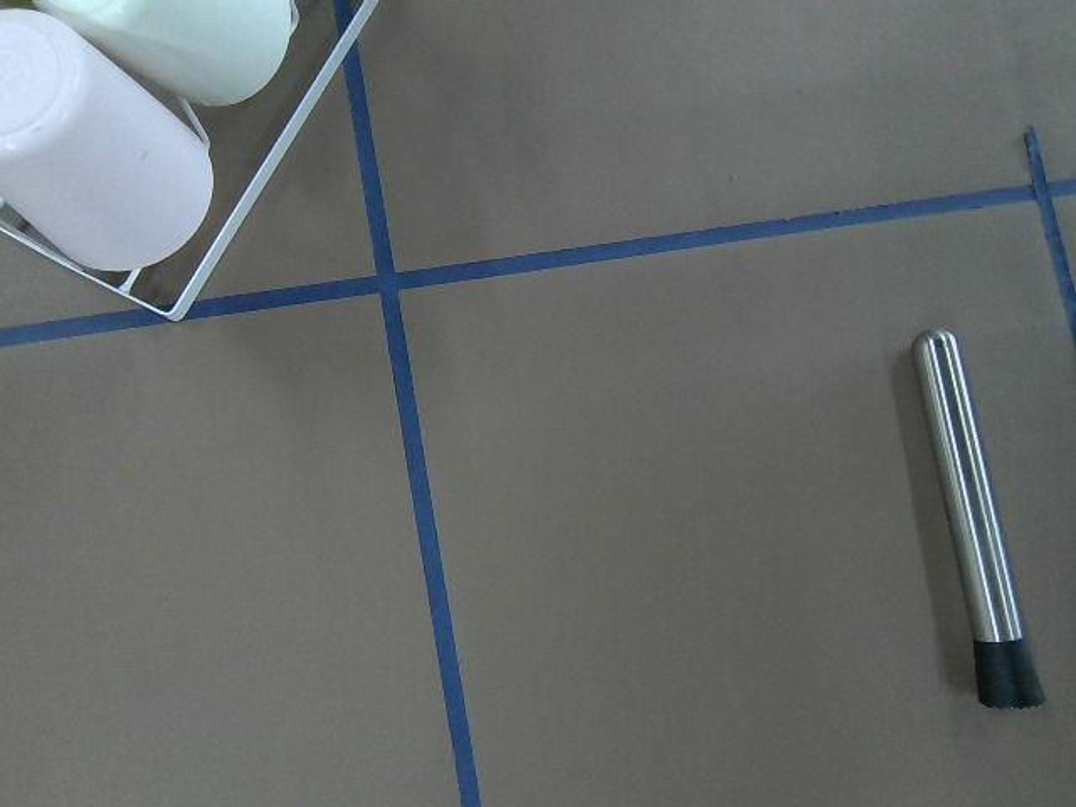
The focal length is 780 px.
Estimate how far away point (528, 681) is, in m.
0.411
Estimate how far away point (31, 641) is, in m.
0.386
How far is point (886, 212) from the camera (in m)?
0.464
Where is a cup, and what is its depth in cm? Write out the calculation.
Pixel: (106, 172)
Edges: (18, 211), (133, 80)
Span in the image = √((133 − 18)² + (211 − 80)²) = 174 px
True span ≈ 6.4 cm
Depth = focal length × true span / span in the image = 780 × 6.4 / 174 = 28.7 cm
